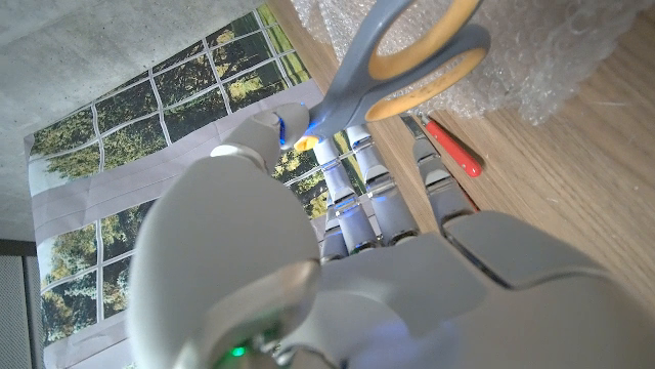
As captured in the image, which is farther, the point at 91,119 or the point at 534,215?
the point at 91,119

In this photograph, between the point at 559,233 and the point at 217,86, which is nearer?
the point at 559,233

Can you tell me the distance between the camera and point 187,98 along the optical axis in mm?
721

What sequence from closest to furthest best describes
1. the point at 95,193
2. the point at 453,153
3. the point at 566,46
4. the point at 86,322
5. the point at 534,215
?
1. the point at 566,46
2. the point at 534,215
3. the point at 453,153
4. the point at 86,322
5. the point at 95,193

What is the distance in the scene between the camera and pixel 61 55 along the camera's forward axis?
669 millimetres

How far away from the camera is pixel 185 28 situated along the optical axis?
2.484 feet

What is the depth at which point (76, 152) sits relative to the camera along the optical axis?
68.3cm

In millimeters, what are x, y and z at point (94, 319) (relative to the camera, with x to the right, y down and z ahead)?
(-485, 253, 485)

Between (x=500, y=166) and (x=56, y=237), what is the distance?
90.6cm

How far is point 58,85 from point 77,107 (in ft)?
0.22

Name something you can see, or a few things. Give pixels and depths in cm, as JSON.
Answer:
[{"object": "bubble wrap", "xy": [532, 51], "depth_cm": 15.4}]

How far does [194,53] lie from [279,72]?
313mm

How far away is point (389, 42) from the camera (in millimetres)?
294

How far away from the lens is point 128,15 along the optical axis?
2.202 feet

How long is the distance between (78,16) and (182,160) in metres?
0.45

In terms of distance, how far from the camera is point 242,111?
0.69m

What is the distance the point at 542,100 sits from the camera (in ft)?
0.52

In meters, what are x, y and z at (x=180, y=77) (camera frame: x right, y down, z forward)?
(-0.467, -0.341, 0.749)
